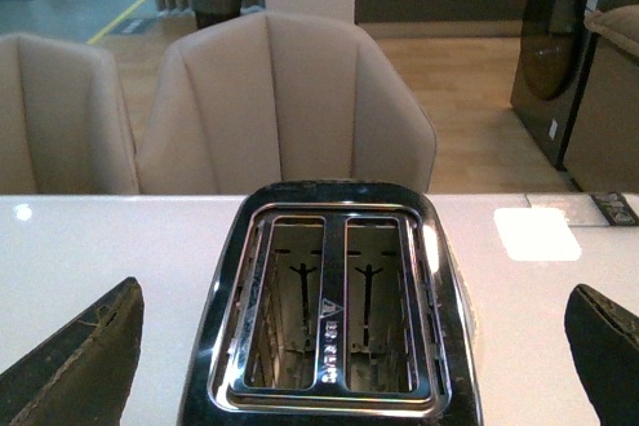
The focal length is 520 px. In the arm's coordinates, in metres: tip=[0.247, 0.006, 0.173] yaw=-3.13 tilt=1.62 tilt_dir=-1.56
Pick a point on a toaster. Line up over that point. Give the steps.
Toaster: at (331, 320)
Spot straight below the gripper: below the image
Gap right in the image ≈ -0.001 m
Gap up in the image ≈ 0.146 m
Image right, in the arm's axes = (cos(yaw), sin(yaw)) = (cos(-3.13), sin(-3.13)) = (-1.000, -0.012)
Image up, in the arm's axes = (-sin(yaw), cos(yaw)) = (0.012, -1.000)
Move = gap right × image right + gap up × image up = -0.001 × (-1.000, -0.012) + 0.146 × (0.012, -1.000) = (0.003, -0.146) m
Target = tip + move = (0.247, 0.006) + (0.003, -0.146) = (0.250, -0.140) m
Distance to move = √(0.003² + (-0.146)²) = 0.146 m
Lined up to begin with (within 0.02 m)? 0.146 ≥ 0.02, so no
